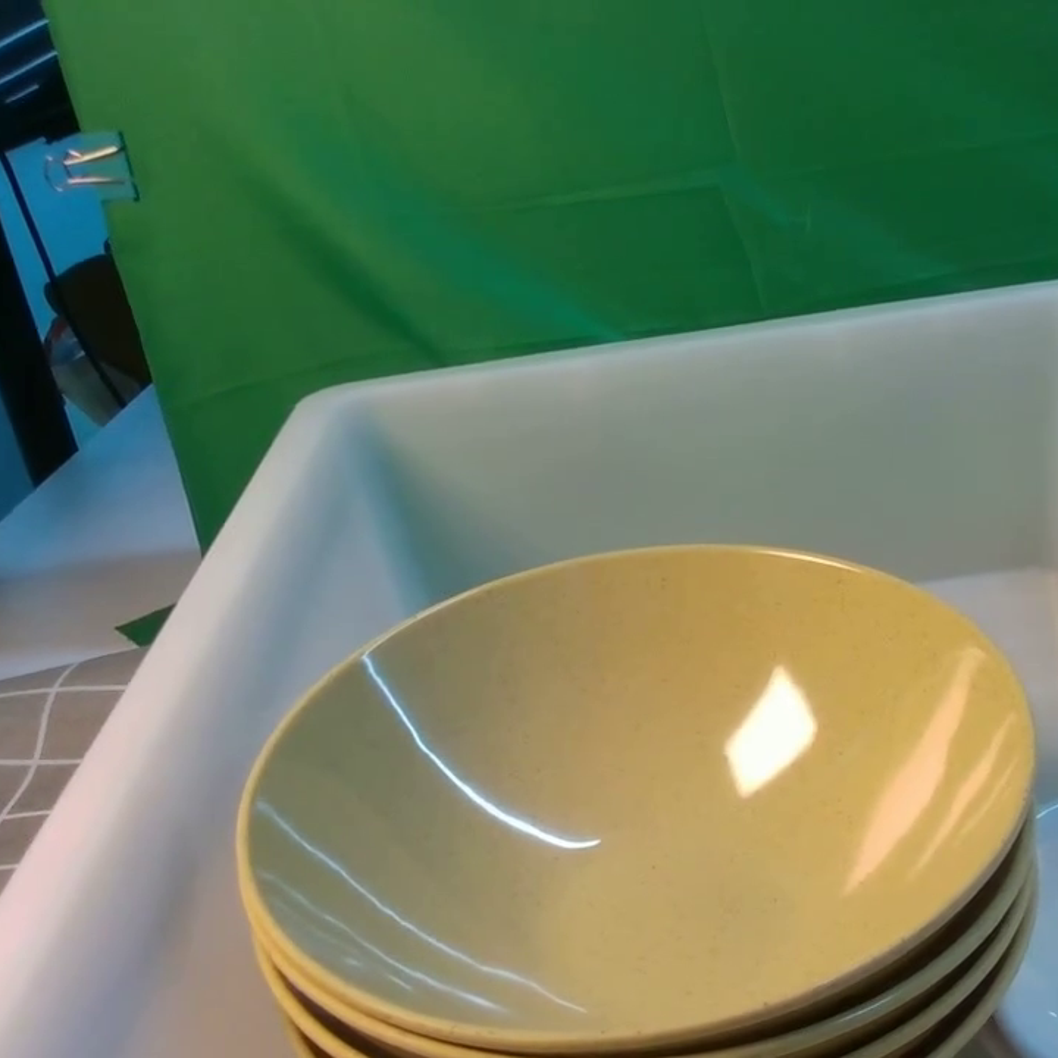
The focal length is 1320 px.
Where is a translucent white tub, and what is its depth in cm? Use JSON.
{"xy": [697, 348], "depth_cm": 63.8}
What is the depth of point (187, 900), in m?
0.36
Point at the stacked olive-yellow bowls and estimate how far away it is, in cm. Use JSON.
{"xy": [637, 779], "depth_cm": 42.2}
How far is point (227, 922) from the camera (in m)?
0.38
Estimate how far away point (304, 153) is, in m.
0.64
